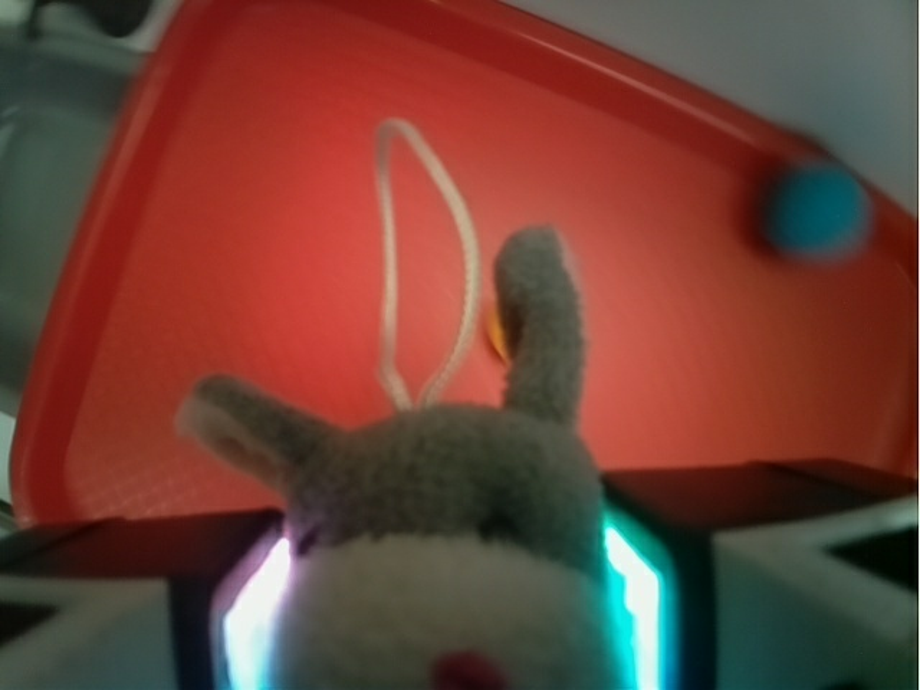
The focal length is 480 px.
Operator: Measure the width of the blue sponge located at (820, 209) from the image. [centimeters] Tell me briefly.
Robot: 4.0 centimeters wide.
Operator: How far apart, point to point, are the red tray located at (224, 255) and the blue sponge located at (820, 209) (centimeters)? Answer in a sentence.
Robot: It's about 24.5 centimeters.
